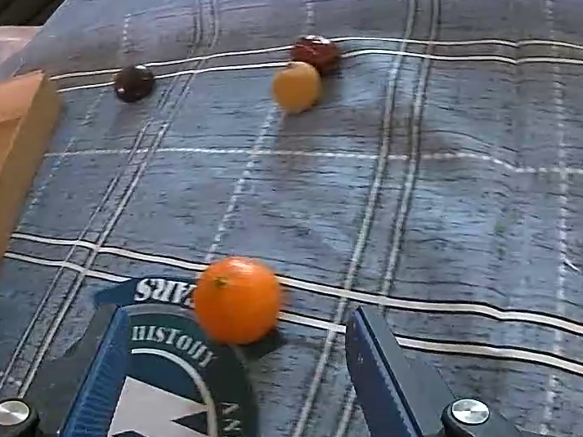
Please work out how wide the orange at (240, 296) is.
3.4cm

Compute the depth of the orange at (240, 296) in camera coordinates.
18.2cm

